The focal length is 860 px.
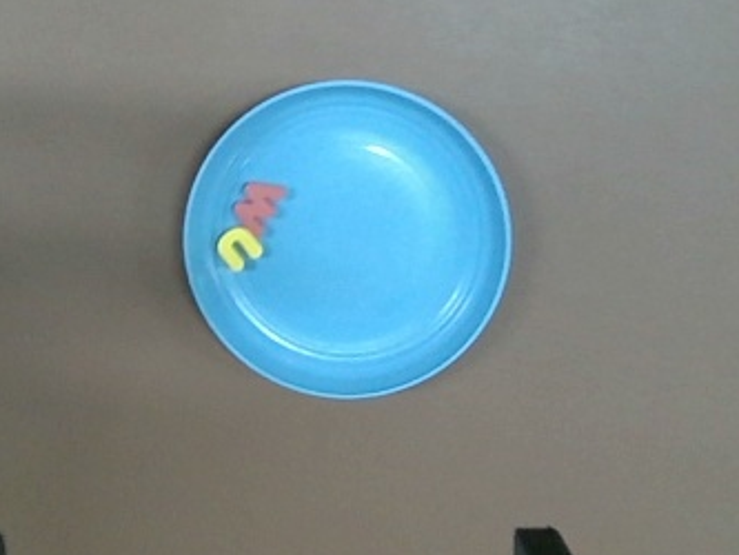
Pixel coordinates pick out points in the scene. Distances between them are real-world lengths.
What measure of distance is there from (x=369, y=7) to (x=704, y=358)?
30.7 centimetres

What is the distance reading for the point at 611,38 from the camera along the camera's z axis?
0.512 m

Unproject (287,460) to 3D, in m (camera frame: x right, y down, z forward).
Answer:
(-0.056, 0.122, 0.581)

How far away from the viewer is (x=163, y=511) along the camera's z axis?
1.937ft

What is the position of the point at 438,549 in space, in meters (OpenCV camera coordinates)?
(0.046, 0.185, 0.599)

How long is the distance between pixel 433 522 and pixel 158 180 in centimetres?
29.3

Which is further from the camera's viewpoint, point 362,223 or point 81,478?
point 81,478

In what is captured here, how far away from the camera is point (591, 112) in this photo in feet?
1.715

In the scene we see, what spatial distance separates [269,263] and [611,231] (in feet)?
0.701

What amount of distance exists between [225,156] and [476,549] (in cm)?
31.5

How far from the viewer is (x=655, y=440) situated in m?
0.580

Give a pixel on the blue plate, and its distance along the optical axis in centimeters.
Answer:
[405,283], 54.3 centimeters

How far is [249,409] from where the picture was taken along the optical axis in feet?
1.873

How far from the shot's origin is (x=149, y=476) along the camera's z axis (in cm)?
58.3

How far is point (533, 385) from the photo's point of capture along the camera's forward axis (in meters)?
0.568

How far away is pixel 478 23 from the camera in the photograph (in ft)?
1.667

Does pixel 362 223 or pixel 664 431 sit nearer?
pixel 362 223

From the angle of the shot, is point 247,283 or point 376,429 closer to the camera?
point 247,283
